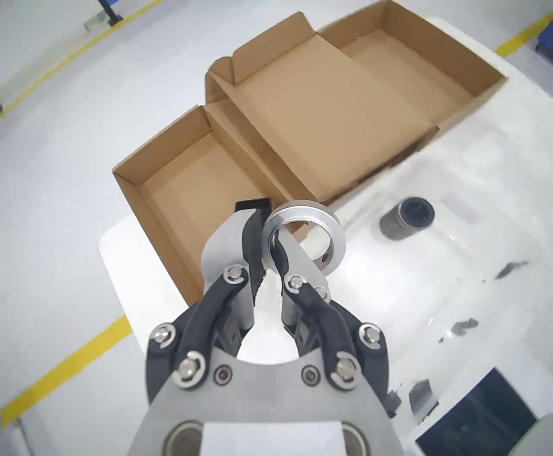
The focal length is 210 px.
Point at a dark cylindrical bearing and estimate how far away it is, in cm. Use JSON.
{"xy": [411, 216], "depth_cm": 28.1}
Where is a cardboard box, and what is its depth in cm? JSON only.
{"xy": [348, 97], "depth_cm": 35.1}
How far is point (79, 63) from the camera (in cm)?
151.3
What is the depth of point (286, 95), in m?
0.375
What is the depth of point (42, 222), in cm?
120.5
